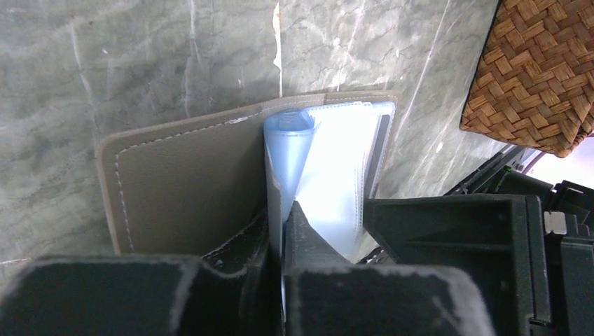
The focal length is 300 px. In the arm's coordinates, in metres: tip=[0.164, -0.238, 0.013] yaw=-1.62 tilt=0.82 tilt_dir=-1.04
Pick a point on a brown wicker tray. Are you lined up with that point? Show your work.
Brown wicker tray: pixel (529, 108)
Where the gripper would land if lowered vertically: (275, 200)
Offset right in the image ~ 0.204 m
Offset up in the image ~ 0.022 m
Image right, in the arm's axes = (cos(yaw), sin(yaw)) = (cos(-1.62), sin(-1.62)) = (-0.049, -0.999)
Image up, in the arm's axes = (-sin(yaw), cos(yaw)) = (0.999, -0.049)
Move = offset right * image right + offset up * image up = 0.204 * (-0.049, -0.999) + 0.022 * (0.999, -0.049) = (0.012, -0.205) m
Goal = tip + move = (0.164, -0.238) + (0.012, -0.205) = (0.176, -0.443) m
Length of the move = sqrt(0.012**2 + (-0.205)**2) = 0.205 m
Lined up (within 0.02 m)? 0.205 >= 0.02, so no
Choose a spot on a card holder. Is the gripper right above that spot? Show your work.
Card holder: pixel (182, 171)
Where the gripper would land if lowered vertically: (275, 200)
Offset right in the image ~ -0.045 m
Offset up in the image ~ 0.033 m
Image right, in the arm's axes = (cos(yaw), sin(yaw)) = (cos(-1.62), sin(-1.62)) = (-0.049, -0.999)
Image up, in the arm's axes = (-sin(yaw), cos(yaw)) = (0.999, -0.049)
Move = offset right * image right + offset up * image up = -0.045 * (-0.049, -0.999) + 0.033 * (0.999, -0.049) = (0.035, 0.043) m
Goal = tip + move = (0.164, -0.238) + (0.035, 0.043) = (0.199, -0.195) m
Length of the move = sqrt(0.035**2 + 0.043**2) = 0.055 m
Lined up (within 0.02 m)? 0.055 >= 0.02, so no
